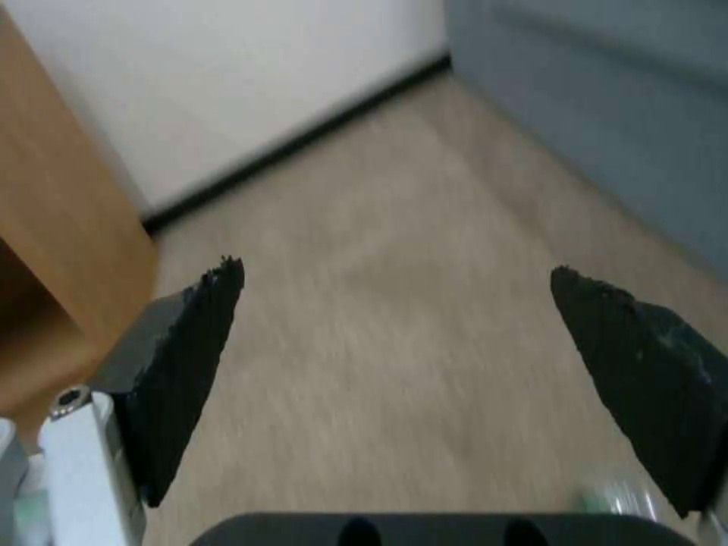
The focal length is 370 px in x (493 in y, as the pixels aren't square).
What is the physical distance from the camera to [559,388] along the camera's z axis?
1.418ft

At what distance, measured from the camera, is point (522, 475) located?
15.32 inches

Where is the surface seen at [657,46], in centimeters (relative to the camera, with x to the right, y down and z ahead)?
(32.7, -19.2, 40.9)

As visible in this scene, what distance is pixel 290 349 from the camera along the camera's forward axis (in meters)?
0.588

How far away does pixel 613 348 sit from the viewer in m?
0.094

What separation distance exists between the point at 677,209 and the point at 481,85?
46.5cm

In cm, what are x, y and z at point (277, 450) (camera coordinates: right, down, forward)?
(-11.4, 17.3, 48.8)

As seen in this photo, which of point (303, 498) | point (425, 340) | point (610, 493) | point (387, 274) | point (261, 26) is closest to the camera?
point (610, 493)

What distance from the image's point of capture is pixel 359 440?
0.465m

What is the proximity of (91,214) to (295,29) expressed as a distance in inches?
20.13

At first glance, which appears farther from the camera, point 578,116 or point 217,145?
point 217,145

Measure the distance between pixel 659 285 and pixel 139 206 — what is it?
102.8 centimetres

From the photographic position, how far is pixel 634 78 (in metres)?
0.449

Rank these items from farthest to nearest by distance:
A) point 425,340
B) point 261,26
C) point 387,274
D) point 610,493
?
point 261,26
point 387,274
point 425,340
point 610,493

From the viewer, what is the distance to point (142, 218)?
90.5cm

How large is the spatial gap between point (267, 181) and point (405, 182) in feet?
1.221

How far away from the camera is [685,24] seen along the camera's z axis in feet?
1.237

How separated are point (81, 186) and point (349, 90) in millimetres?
593

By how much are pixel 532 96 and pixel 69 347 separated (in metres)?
0.870

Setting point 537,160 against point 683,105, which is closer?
point 683,105

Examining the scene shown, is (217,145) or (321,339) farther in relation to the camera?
(217,145)

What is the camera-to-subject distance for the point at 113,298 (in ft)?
2.151

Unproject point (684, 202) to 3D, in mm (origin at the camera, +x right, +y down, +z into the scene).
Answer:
(383, -65, 439)
